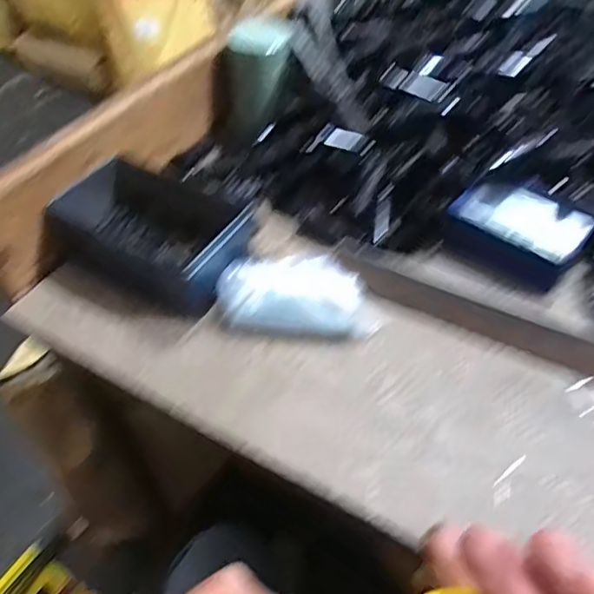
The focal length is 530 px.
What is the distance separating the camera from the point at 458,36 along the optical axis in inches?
21.35

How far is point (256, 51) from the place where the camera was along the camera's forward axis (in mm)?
548

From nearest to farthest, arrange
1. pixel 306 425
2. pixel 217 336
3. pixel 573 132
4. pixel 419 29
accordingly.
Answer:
pixel 306 425 < pixel 217 336 < pixel 573 132 < pixel 419 29

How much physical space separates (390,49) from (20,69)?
212.5 cm

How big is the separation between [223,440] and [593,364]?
0.287 metres

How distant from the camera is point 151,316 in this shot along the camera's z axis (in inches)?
17.28

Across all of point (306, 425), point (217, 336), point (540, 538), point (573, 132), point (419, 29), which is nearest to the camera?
point (540, 538)

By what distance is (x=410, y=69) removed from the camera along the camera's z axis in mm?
531

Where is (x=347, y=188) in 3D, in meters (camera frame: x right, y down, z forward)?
(0.049, -0.106, 0.511)

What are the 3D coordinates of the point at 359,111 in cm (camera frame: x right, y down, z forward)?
(6.3, -18.5, 52.6)

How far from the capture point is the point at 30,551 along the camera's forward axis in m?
1.044

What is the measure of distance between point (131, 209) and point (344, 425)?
0.950 feet

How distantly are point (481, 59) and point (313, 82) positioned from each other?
16.9 cm

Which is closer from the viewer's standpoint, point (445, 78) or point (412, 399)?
point (412, 399)

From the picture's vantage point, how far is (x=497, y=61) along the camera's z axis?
0.522 metres

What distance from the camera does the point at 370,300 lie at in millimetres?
447

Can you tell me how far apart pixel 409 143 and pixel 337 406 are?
271 mm

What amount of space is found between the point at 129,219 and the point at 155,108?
10.9 centimetres

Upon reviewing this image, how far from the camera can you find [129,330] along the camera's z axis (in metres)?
0.432

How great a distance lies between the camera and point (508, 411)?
0.391 m

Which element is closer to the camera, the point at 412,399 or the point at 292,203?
the point at 412,399

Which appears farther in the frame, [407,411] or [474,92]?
[474,92]

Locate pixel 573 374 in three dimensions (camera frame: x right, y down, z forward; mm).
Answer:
(213, 60, 406)
